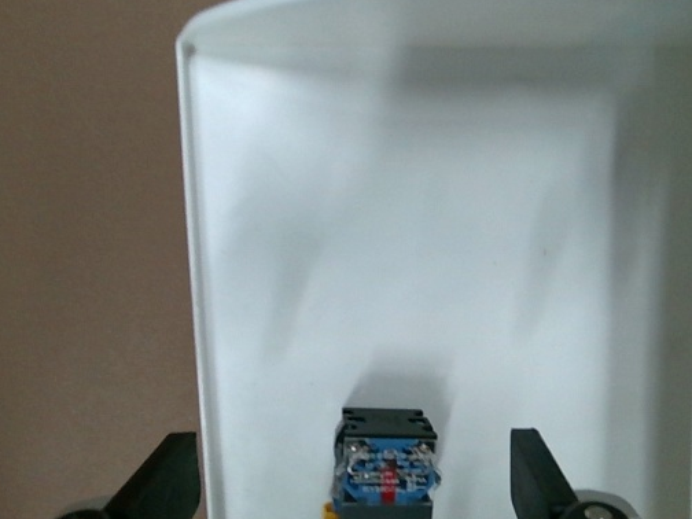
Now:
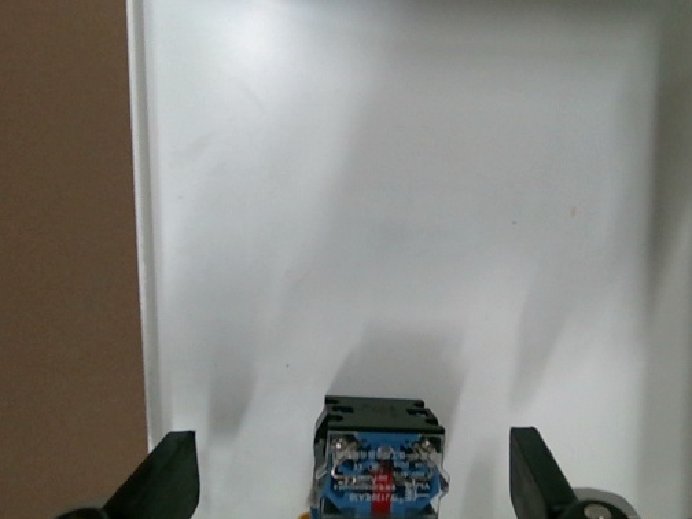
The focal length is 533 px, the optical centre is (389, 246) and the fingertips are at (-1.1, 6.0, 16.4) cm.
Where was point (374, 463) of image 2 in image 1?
[381, 462]
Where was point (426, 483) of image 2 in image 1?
[423, 478]
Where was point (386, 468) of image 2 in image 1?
[391, 466]
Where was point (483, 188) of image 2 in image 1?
[469, 235]
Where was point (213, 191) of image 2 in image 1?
[249, 245]
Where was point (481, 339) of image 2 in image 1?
[468, 360]
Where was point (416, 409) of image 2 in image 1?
[416, 418]
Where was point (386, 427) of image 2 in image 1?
[391, 434]
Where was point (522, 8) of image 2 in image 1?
[498, 87]
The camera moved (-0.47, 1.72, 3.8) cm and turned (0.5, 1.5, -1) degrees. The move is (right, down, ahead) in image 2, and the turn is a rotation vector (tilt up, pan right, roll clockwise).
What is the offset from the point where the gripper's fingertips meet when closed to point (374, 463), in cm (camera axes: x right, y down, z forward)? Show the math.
Same point in image 1: (381, 462)
Lens distortion: small
Corrected for the turn = (381, 462) rotated by (-0.5, -1.5, 1) degrees = (363, 467)
Disparity in x = 363 − 374 = -11 px
Pixels from centre = 363 − 389 = -26 px
Depth = (focal length × move right − pixels from centre × move ahead) / disparity = (533 × (-0.47) − (-26) × 3.8) / (-11) = (-250.51 − (-98.8)) / (-11) = -151.71 / (-11) = 13.8 cm
Right of the camera = (x − centre x) × depth / focal length = (374 − 389) × 13.8 / 533 = -0.4 cm
Down from the camera = (y − centre y) × depth / focal length = (463 − 246) × 13.8 / 533 = 5.6 cm
Offset = (right, down, depth) − fingertips = (-0.4, 5.6, 13.8) − (-1.1, 6.0, 16.4) = (0.7, -0.4, -2.6) cm
Between the fingers? maybe
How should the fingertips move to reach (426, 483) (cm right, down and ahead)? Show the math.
Same point in image 1: (423, 478)
Lens distortion: small
Corrected for the turn = (423, 478) rotated by (-0.5, -1.5, 1) degrees = (405, 484)
Disparity in x = 405 − 426 = -21 px
Pixels from centre = 405 − 389 = 16 px
Depth = (focal length × move right − pixels from centre × move ahead) / disparity = (533 × (-0.47) − 16 × 3.8) / (-21) = (-250.51 − 60.8) / (-21) = -311.31 / (-21) = 14.8 cm
Right of the camera = (x − centre x) × depth / focal length = (426 − 389) × 14.8 / 533 = 1.0 cm
Down from the camera = (y − centre y) × depth / focal length = (483 − 246) × 14.8 / 533 = 6.6 cm
Offset = (right, down, depth) − fingertips = (1.0, 6.6, 14.8) − (-1.1, 6.0, 16.4) = (2.1, 0.6, -1.6) cm
Between the fingers? maybe
